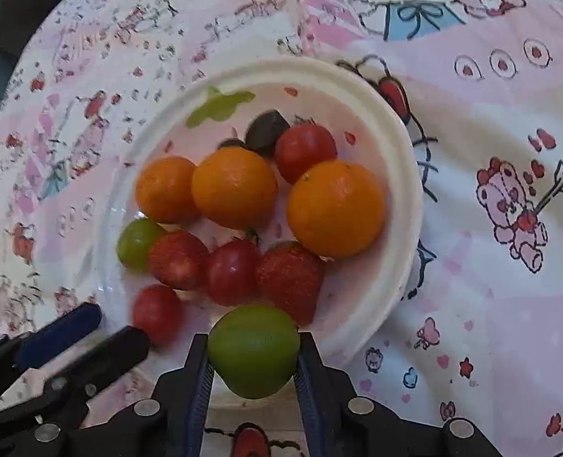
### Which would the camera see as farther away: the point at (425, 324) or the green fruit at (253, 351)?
the point at (425, 324)

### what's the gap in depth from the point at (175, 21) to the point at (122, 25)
43 mm

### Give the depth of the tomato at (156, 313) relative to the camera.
165 mm

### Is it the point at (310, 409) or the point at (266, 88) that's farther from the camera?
the point at (266, 88)

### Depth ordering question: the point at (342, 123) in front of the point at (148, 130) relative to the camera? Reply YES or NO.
YES

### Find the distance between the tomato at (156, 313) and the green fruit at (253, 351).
86 mm

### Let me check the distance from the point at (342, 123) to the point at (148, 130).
134 mm

